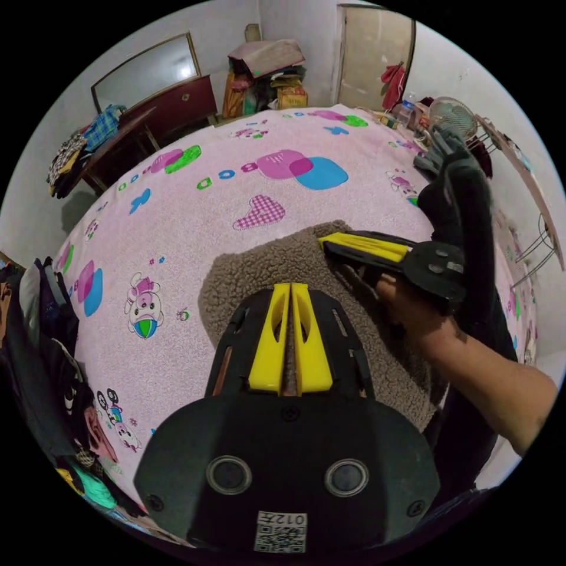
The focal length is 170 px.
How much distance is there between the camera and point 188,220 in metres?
0.291

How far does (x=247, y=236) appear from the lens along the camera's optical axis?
10.88 inches

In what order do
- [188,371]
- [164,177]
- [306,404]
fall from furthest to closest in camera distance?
[164,177], [188,371], [306,404]

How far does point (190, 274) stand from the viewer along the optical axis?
26.0cm

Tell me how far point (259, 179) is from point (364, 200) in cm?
23.1

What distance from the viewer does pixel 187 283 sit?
25.6cm

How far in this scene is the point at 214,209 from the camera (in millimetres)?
295

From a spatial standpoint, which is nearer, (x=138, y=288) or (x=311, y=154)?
(x=138, y=288)

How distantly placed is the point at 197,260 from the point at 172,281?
0.201 ft

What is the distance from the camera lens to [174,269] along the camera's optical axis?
26.3cm

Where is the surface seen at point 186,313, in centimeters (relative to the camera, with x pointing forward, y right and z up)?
(24.2, -16.0, -4.4)

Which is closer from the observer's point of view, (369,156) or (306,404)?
(306,404)

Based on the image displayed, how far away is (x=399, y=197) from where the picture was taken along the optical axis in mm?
310

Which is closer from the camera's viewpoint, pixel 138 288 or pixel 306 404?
pixel 306 404

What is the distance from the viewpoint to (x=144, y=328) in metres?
0.235

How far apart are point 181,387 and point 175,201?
1.268 ft

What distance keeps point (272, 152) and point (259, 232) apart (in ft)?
0.861

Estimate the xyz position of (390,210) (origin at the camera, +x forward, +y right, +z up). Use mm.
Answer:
(296, 232, 166)

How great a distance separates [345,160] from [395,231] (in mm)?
233

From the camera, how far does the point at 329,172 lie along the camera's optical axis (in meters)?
0.324

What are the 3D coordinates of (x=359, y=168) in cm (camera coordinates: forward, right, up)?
(33.3, 19.1, 30.2)

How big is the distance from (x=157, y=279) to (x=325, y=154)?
49.2cm

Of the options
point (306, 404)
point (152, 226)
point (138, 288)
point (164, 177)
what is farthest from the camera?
point (164, 177)
